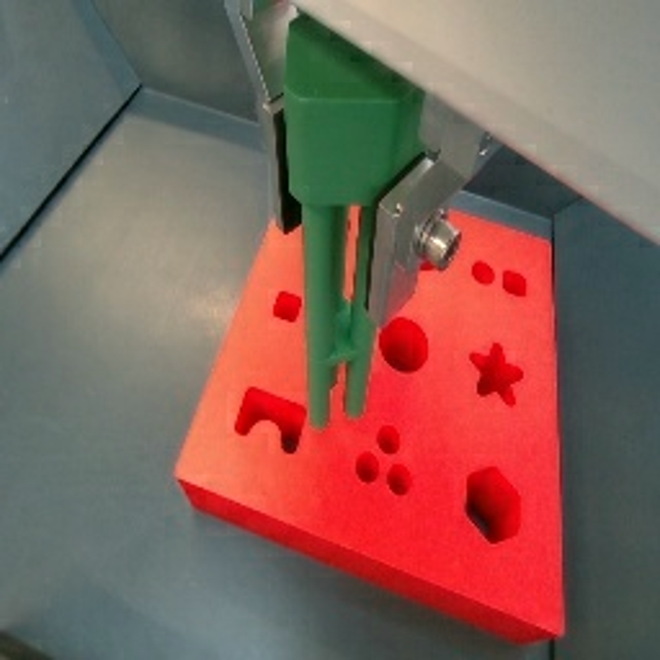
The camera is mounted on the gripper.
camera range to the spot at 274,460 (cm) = 24.6
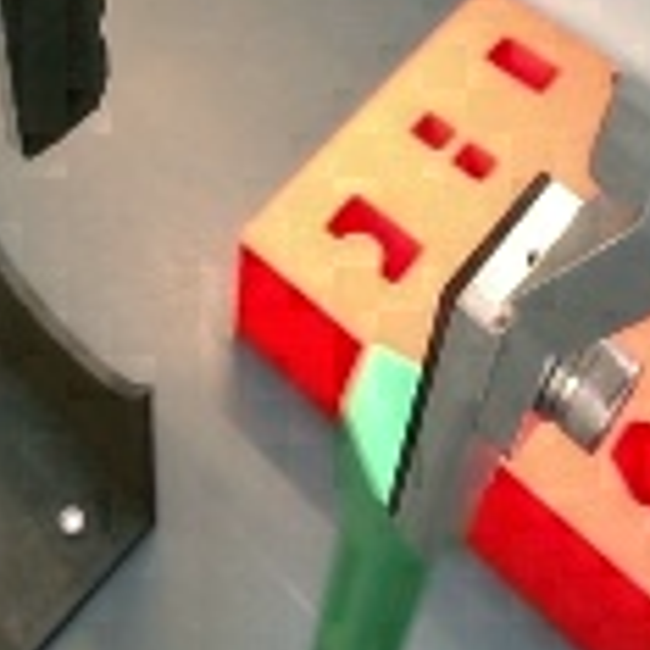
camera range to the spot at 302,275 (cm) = 40.0
